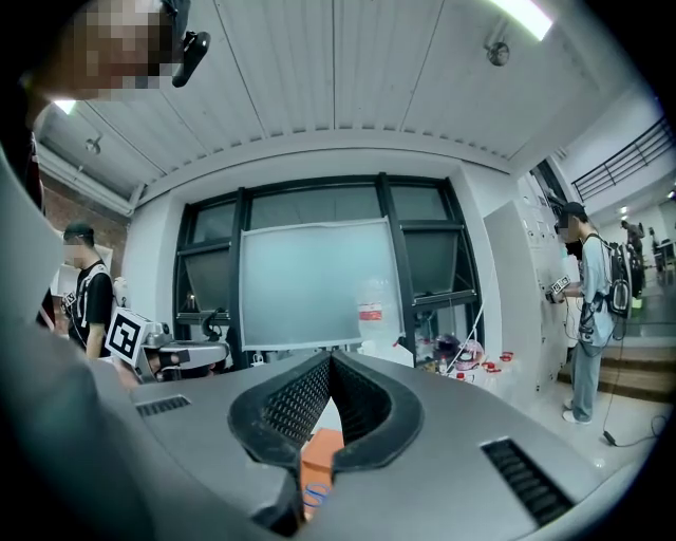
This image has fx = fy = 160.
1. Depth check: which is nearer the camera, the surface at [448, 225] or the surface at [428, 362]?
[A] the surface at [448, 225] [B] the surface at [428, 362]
B
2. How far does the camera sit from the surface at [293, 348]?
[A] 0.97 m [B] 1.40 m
B
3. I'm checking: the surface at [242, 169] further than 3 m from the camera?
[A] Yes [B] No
B
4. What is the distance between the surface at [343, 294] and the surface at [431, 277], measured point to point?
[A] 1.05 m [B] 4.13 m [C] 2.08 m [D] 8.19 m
A
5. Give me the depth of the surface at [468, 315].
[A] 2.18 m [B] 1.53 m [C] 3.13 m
B
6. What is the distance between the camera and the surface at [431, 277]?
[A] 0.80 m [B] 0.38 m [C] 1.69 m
C
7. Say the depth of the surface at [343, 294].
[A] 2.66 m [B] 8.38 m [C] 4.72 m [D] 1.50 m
D
